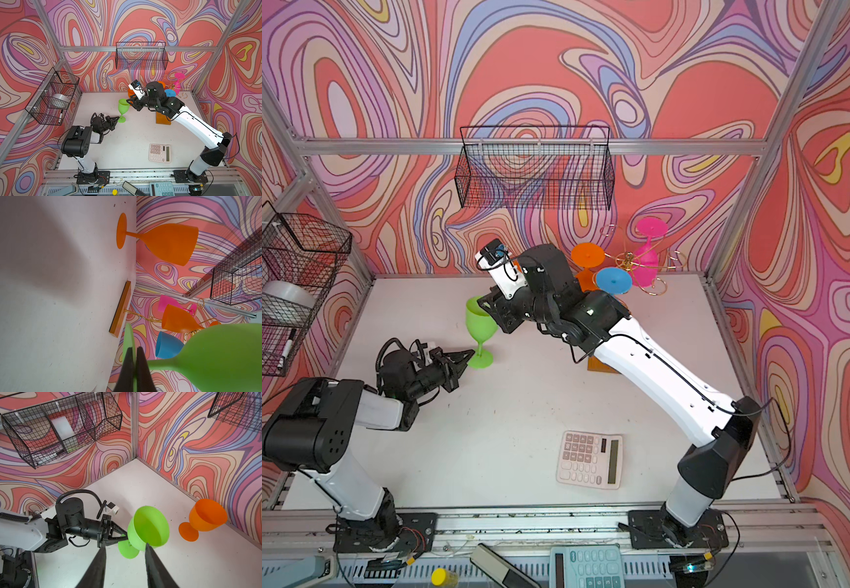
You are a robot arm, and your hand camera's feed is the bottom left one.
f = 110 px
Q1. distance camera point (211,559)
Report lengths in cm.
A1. It's about 41.5 centimeters away.

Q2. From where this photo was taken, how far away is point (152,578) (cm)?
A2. Its depth is about 7.4 centimeters.

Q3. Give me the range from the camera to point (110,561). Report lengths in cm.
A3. Point (110,561) sits about 41.0 centimeters away.

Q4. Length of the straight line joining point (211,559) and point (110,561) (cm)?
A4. Roughly 36.6 centimeters.

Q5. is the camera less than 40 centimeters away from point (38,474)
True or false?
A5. false

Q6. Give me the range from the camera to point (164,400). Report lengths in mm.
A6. Roughly 491 millimeters.

